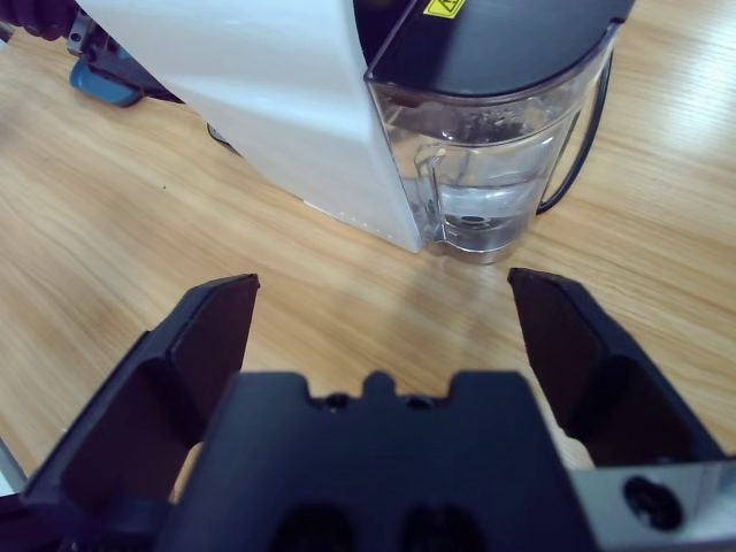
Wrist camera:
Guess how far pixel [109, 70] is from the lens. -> approximately 10.9 inches
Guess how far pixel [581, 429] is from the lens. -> approximately 3.3 inches
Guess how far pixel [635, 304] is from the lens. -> approximately 9.0 inches
